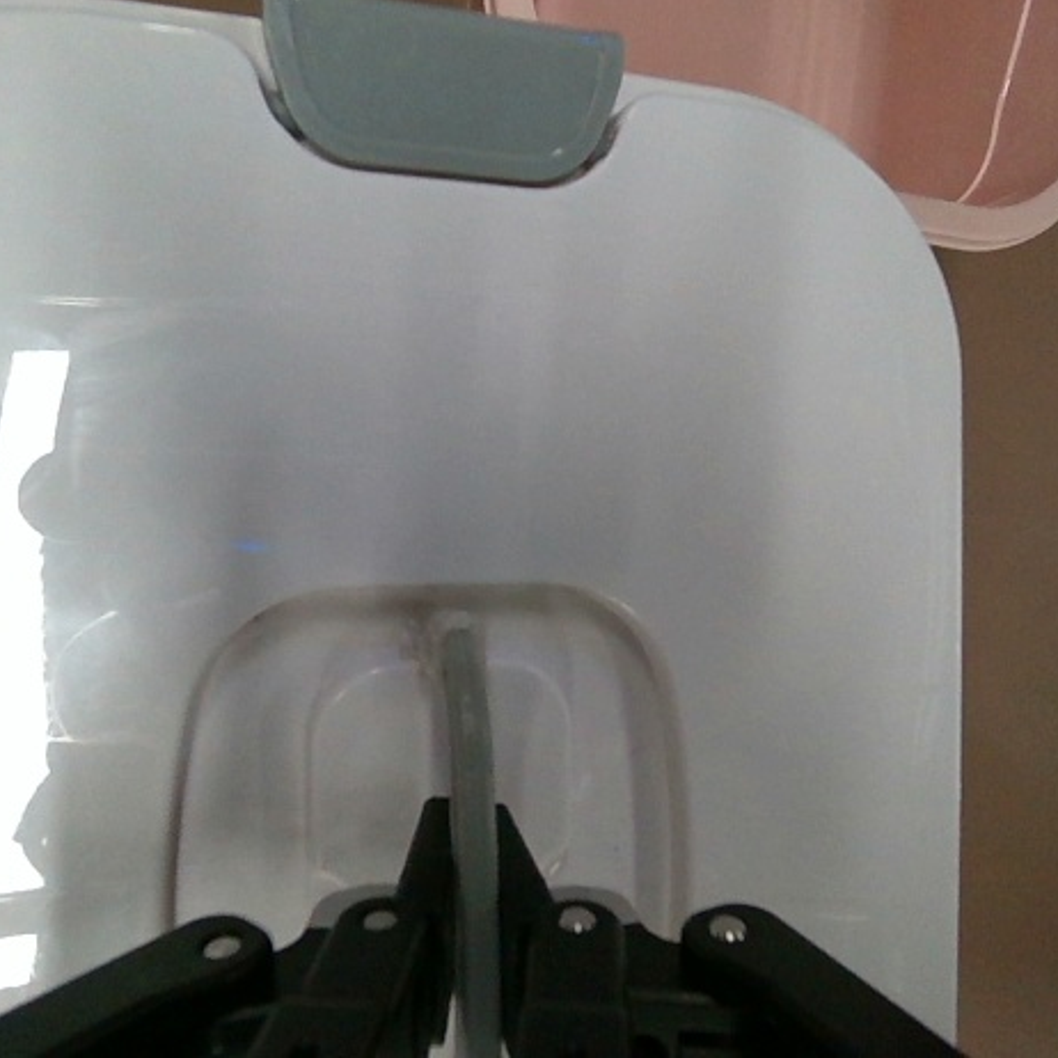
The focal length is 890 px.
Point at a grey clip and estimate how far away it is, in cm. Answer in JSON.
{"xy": [397, 85], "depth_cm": 15.6}
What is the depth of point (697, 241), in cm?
17.6
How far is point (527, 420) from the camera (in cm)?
17.2
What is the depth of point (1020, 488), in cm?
48.6
